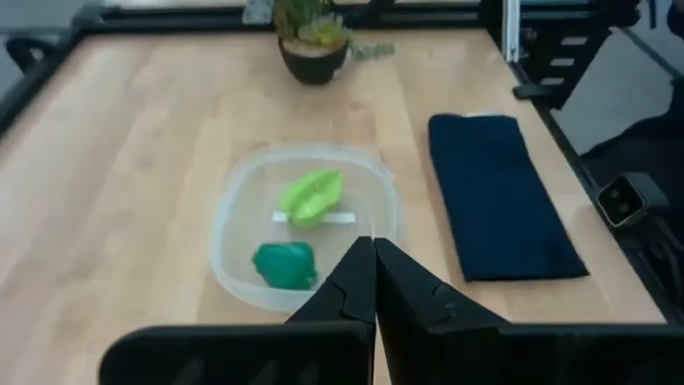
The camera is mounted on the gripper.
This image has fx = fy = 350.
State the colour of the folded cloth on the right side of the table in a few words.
Dark navy blue
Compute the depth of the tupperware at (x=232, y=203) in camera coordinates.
0.350 m
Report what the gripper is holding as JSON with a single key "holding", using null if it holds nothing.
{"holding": null}
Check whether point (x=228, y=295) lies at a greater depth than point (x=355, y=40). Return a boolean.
false
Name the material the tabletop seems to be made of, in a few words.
Light-coloured wood
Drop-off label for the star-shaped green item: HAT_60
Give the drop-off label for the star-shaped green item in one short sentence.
The drop-off label for the star-shaped green item is HAT_60.
